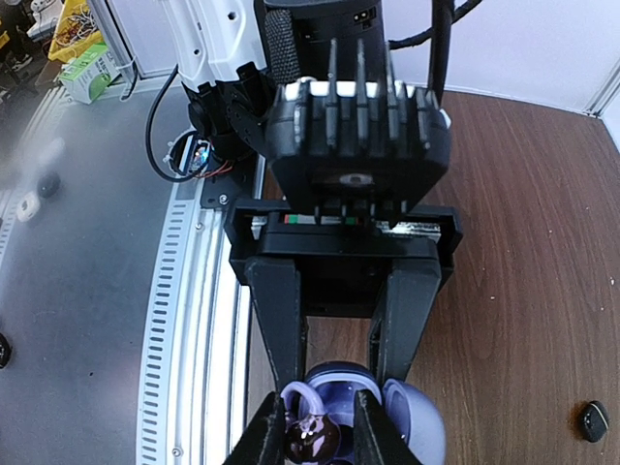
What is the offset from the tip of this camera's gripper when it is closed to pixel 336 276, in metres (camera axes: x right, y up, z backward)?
(0.008, 0.035, -0.049)

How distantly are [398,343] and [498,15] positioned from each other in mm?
583

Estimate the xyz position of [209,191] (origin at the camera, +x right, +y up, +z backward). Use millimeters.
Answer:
(-138, 52, -415)

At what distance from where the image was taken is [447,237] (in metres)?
0.137

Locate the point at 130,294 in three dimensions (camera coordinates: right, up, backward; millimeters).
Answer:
(-230, -80, -361)

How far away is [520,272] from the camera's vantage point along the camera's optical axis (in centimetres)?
36.9

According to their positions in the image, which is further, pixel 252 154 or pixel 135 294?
pixel 252 154

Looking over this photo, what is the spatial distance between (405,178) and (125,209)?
452 mm

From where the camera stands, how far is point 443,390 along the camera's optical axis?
313 mm

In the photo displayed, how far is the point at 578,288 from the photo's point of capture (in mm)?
355

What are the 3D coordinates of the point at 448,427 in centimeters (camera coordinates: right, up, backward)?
(14.6, -21.6, -29.5)

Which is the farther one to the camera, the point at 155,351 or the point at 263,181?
the point at 263,181

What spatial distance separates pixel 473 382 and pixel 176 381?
1.094 feet

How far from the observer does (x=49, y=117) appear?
521 millimetres

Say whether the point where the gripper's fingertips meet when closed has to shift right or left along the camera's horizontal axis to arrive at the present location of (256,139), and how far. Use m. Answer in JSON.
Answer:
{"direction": "left", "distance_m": 0.044}

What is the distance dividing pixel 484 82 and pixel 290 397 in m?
0.676

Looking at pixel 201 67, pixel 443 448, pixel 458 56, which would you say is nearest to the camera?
pixel 443 448

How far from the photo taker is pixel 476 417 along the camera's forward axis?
297mm

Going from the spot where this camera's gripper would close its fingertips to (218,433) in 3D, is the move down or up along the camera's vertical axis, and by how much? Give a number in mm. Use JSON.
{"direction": "down", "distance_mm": 163}

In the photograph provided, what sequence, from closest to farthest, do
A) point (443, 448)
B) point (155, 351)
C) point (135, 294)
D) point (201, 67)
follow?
point (443, 448) < point (201, 67) < point (155, 351) < point (135, 294)

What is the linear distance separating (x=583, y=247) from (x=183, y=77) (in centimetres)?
57.8

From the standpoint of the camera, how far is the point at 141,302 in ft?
1.173

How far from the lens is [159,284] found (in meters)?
0.368

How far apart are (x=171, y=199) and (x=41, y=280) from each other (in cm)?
24.8

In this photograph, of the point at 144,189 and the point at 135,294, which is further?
the point at 144,189

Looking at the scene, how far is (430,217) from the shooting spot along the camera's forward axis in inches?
5.24

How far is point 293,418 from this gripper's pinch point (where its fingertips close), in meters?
0.010
